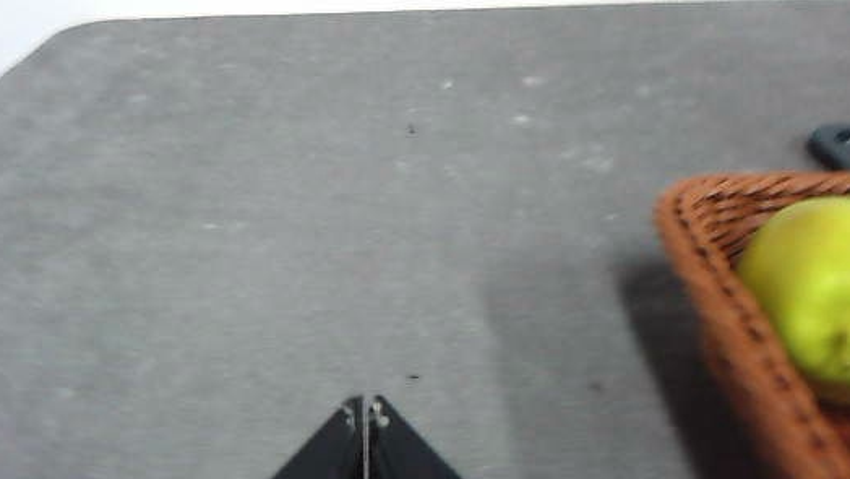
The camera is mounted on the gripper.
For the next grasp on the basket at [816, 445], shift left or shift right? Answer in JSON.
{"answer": "right"}
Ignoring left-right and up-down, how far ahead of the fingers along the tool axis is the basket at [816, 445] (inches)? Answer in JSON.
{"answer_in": 1.8}
